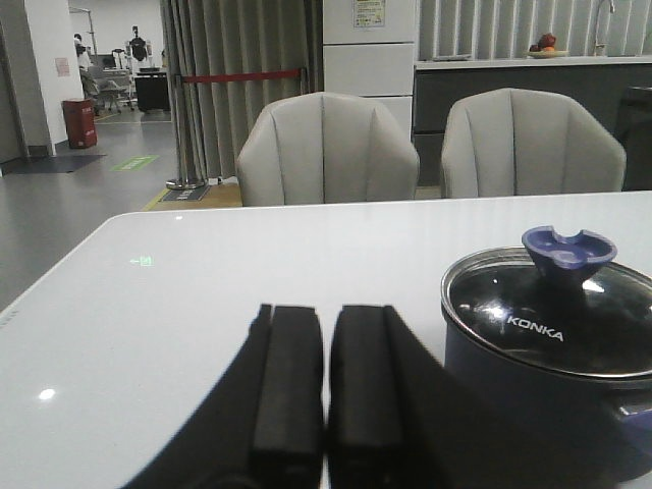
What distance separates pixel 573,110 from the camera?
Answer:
about 52.9 in
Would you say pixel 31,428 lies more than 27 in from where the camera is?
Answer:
no
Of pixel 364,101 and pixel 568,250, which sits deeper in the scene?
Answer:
pixel 364,101
